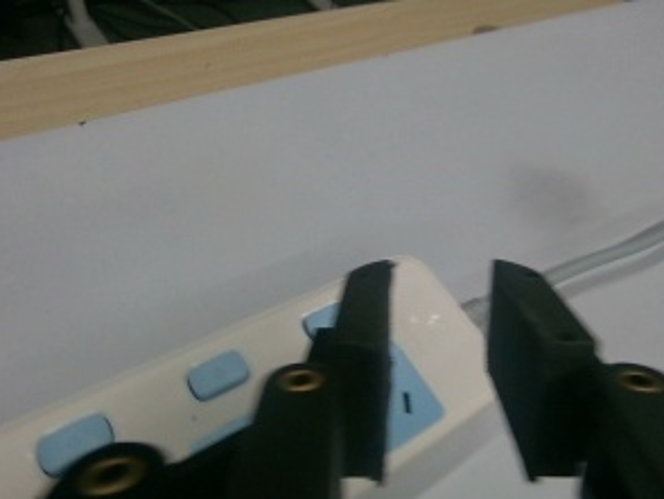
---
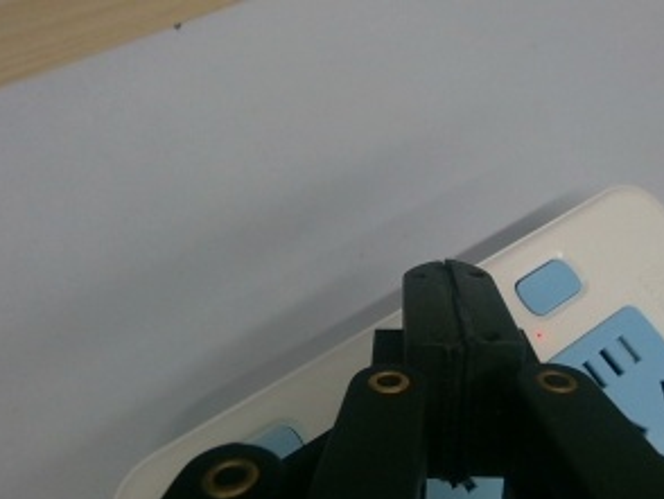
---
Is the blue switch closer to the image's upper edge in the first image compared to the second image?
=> no
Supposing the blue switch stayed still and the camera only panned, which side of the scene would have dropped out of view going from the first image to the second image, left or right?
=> right
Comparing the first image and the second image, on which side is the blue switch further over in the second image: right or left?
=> right
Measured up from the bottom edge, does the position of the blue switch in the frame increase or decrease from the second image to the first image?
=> decrease
